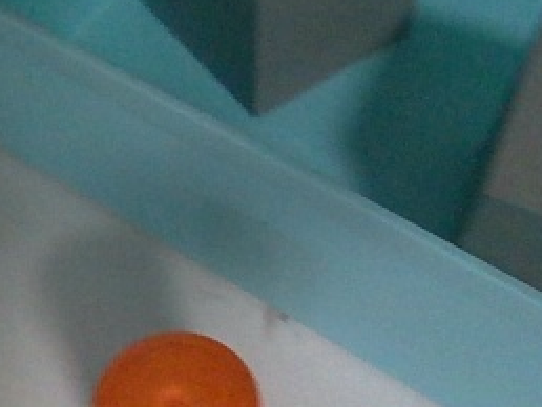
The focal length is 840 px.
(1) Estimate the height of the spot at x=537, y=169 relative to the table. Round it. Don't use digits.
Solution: Eight centimetres.
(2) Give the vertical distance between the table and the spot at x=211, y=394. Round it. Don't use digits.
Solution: Eight centimetres.
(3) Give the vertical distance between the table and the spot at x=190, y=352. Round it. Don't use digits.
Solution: Eight centimetres.
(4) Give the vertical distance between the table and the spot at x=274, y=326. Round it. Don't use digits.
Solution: Zero centimetres.
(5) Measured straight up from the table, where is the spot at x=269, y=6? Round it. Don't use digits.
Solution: Seven centimetres.
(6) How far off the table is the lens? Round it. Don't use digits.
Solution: Thirty centimetres.
